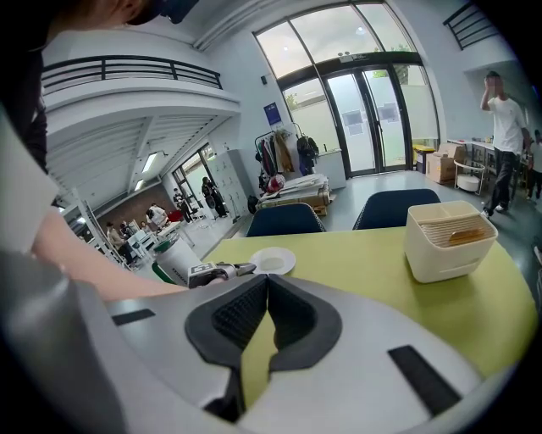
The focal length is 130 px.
Q1. Is pixel (263, 111) in excess of 1 m from the lens?
A1. yes

Q2. Distance from camera: which is greater, pixel (165, 255) or pixel (163, 137)?
A2. pixel (163, 137)

Q3. Can you tell me whether pixel (231, 227) or pixel (284, 106) is closer to the camera?
A3. pixel (284, 106)

Q4. Along the viewing direction, how far away is pixel (307, 126)?
A4. 2.57 m

Q5. Let me know the depth of pixel (355, 112).
A5. 2.03 m

Q6. Distance between pixel (263, 111) and pixel (163, 137) please
A6. 2.62 m

